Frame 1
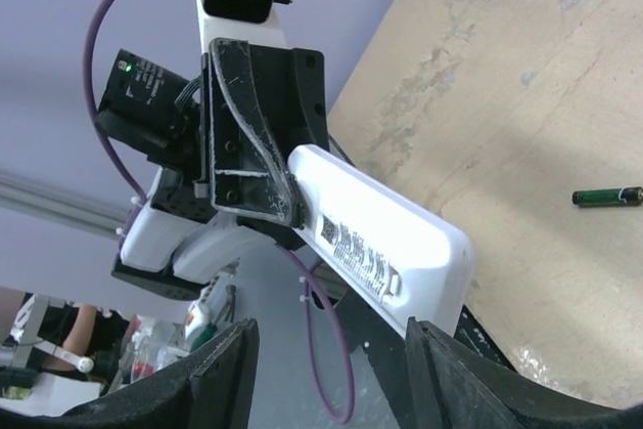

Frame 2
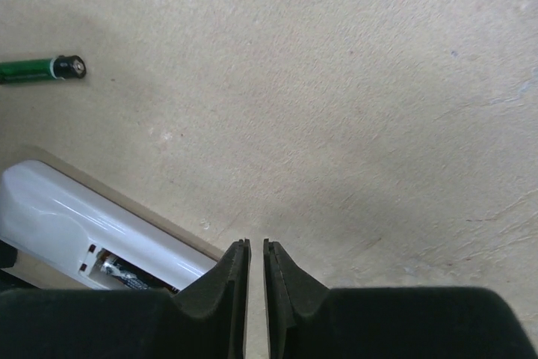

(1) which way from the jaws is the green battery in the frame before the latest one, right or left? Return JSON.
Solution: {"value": "right"}
